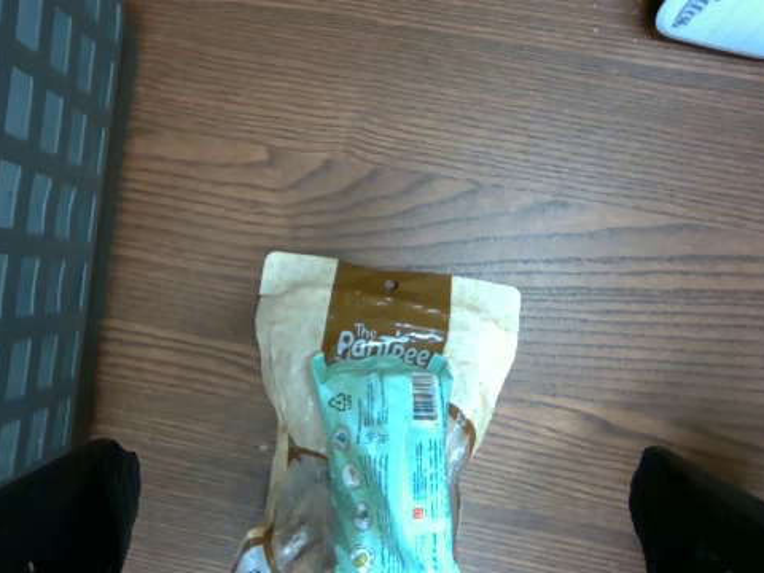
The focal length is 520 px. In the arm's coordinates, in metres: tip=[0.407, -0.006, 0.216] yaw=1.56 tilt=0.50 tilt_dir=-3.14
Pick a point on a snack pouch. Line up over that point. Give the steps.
Snack pouch: pixel (385, 422)
Spot straight below the gripper: (379, 364)
Error right in the image ≈ 0.004 m
Error up in the image ≈ -0.029 m
Image right, in the arm's axes = (cos(yaw), sin(yaw)) = (cos(1.56), sin(1.56)) = (0.011, 1.000)
Image up, in the arm's axes = (-sin(yaw), cos(yaw)) = (-1.000, 0.011)
Move = error right · image right + error up · image up = 0.004 · (0.011, 1.000) + (-0.029) · (-1.000, 0.011) = (0.029, 0.004) m
Goal = tip + move = (0.407, -0.006) + (0.029, 0.004) = (0.436, -0.002) m
Length of the move = √(0.029² + 0.004²) = 0.029 m
Lined up before the move (within 0.02 m)? 0.029 ≥ 0.02, so no
